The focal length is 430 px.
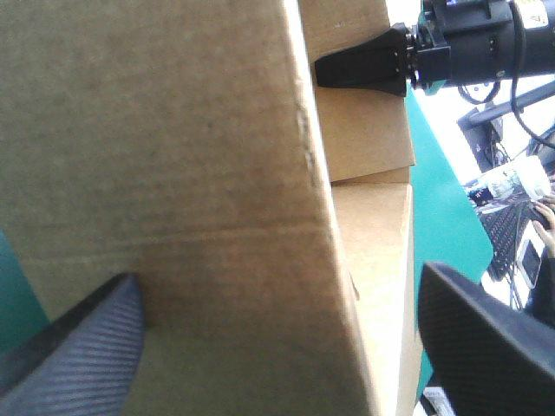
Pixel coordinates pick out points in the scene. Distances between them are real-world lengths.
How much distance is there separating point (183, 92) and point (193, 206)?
0.089 ft

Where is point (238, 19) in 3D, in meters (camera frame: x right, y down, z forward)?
(-0.007, -0.033, 0.086)

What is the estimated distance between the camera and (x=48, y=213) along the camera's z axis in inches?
4.71

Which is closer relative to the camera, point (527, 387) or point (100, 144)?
point (527, 387)

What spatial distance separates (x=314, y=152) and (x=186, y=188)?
33 mm

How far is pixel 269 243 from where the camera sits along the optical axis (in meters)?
0.100

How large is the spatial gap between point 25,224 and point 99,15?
0.216 ft

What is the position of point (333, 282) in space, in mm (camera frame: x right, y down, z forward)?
(13, 22, 98)

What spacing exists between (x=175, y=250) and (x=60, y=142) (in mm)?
40

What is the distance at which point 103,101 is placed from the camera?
0.101 m

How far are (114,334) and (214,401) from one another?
40mm

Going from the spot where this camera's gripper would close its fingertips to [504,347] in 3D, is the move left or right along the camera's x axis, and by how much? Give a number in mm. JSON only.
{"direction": "right", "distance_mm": 40}

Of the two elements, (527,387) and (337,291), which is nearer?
(527,387)

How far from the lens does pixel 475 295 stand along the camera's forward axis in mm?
95

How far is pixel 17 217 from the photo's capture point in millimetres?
124

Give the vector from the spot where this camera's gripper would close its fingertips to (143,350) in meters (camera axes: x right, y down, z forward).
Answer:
(-0.039, 0.016, 0.005)

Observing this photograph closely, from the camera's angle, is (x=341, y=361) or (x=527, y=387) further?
(x=341, y=361)

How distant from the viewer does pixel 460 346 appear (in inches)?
3.79

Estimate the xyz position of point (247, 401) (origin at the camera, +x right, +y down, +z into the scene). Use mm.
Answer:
(-7, 59, 118)

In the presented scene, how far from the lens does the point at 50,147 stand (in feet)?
0.365

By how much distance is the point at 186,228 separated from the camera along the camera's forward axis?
4.18 inches

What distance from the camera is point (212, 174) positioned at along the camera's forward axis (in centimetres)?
9.9

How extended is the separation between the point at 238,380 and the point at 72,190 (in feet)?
0.221

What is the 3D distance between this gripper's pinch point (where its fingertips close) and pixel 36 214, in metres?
0.072
